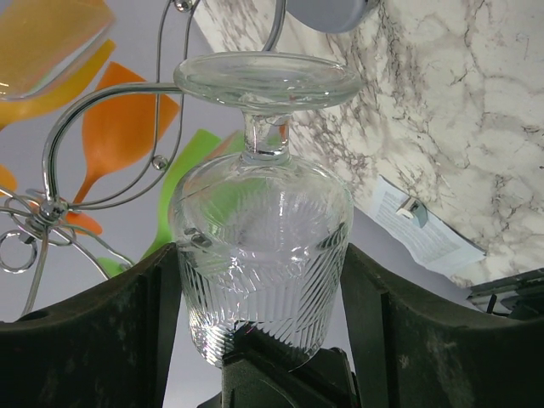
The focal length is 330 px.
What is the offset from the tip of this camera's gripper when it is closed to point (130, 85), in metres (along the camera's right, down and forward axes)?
(-0.106, -0.113, 0.107)

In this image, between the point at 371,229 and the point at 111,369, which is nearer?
the point at 111,369

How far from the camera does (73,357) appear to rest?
0.06 metres

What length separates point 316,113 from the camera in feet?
1.91

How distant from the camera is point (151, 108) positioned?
33.6 centimetres

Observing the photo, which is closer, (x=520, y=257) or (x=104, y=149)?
(x=104, y=149)

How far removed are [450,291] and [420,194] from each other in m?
0.44

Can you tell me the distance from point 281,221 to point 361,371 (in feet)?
0.17

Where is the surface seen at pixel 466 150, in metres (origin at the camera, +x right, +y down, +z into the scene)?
(0.204, -0.060, 0.352)

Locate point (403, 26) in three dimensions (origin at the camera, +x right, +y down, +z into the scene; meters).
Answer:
(0.109, -0.152, 0.280)

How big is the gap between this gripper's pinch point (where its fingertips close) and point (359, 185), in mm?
624

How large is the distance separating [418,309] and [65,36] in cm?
33.6

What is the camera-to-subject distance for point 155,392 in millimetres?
103

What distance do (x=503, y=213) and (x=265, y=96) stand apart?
0.41 meters

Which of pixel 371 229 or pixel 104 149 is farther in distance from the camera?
pixel 371 229

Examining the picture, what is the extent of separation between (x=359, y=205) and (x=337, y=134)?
32.9cm

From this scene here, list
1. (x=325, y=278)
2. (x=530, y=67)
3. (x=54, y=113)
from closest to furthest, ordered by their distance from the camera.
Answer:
(x=325, y=278) < (x=530, y=67) < (x=54, y=113)

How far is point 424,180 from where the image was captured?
0.48 metres

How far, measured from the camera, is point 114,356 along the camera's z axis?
77mm

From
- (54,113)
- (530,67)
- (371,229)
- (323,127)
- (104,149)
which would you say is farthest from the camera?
(371,229)

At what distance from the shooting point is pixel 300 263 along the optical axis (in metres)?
0.11

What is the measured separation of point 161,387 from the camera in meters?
0.11

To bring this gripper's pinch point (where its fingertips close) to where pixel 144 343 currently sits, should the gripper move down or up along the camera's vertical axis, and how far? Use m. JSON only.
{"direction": "down", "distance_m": 0.020}

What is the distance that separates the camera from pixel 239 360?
0.12m

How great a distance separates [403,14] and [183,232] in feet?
0.87

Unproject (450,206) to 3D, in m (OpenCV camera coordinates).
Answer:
(0.260, 0.001, 0.487)

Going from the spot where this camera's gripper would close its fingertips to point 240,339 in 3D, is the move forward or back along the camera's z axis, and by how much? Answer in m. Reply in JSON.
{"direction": "back", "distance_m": 0.022}
